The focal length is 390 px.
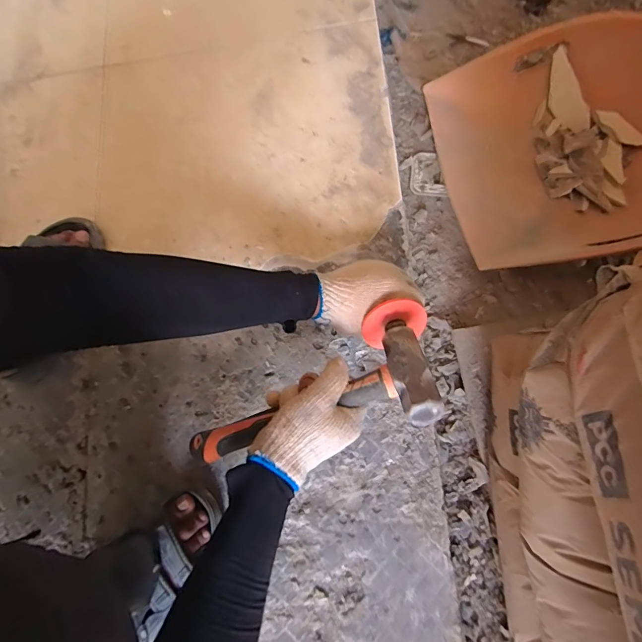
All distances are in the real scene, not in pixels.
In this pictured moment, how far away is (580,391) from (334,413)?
21.2 centimetres

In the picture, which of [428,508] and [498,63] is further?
[498,63]

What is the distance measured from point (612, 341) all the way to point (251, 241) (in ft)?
1.59

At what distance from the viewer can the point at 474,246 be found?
2.028 feet

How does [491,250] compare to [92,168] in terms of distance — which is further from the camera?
[92,168]

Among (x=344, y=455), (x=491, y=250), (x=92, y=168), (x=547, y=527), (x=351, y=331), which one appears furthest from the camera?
(x=92, y=168)

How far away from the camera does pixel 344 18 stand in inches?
27.36

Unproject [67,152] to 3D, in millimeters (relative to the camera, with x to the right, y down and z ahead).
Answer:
(-451, -301, 692)

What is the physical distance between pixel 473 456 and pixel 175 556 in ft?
1.43

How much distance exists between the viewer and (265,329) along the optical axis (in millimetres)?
588

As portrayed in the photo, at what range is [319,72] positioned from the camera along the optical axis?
67.8 cm

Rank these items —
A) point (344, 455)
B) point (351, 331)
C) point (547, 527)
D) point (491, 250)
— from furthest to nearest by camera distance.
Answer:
1. point (491, 250)
2. point (344, 455)
3. point (351, 331)
4. point (547, 527)

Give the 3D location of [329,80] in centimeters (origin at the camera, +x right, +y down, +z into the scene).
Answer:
(1.5, -41.6, 67.0)

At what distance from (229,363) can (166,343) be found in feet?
0.34

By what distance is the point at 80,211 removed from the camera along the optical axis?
653 millimetres

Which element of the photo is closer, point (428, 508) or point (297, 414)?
point (297, 414)

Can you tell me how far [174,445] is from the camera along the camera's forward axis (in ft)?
1.84

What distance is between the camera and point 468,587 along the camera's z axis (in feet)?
1.79

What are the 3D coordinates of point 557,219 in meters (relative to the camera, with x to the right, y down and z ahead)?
(0.401, -0.173, 0.659)

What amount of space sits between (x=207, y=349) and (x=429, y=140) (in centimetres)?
54.3

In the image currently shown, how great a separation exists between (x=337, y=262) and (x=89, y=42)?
67.5 centimetres

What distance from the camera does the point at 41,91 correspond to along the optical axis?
28.60 inches

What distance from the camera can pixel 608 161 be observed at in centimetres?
68.3
